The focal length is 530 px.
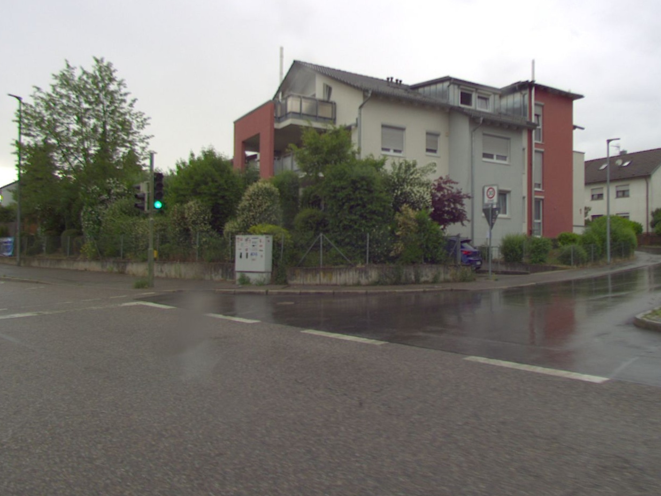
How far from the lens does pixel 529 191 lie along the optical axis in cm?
3049

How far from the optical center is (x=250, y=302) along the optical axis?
1637cm

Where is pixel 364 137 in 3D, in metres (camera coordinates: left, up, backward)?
(-1.61, 5.05, -24.84)

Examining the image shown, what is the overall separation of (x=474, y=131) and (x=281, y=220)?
13.2 m

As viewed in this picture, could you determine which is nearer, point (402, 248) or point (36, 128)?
point (402, 248)

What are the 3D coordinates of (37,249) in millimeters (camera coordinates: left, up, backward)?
(15100, -72, -28450)

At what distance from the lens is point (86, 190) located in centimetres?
2521

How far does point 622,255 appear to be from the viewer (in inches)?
1164

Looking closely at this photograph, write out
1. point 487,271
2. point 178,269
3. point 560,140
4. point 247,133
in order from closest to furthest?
point 178,269 → point 487,271 → point 247,133 → point 560,140

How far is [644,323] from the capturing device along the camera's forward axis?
8.19m

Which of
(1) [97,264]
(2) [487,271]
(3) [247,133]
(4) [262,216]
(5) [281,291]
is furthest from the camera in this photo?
(3) [247,133]

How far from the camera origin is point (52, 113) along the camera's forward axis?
27553mm

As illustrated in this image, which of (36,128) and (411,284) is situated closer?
(411,284)

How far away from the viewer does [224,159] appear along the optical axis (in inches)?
758

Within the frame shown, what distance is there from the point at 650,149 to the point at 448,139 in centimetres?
3857

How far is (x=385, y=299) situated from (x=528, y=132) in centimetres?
1898

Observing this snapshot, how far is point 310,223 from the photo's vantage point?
59.4ft

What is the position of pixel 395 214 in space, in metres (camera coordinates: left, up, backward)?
(-2.19, 1.08, -17.76)

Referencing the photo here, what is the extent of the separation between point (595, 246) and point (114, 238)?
71.9 ft

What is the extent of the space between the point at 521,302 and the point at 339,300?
11.4 meters

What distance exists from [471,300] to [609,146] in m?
13.8

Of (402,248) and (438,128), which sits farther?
(438,128)

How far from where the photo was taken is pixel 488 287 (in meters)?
16.6
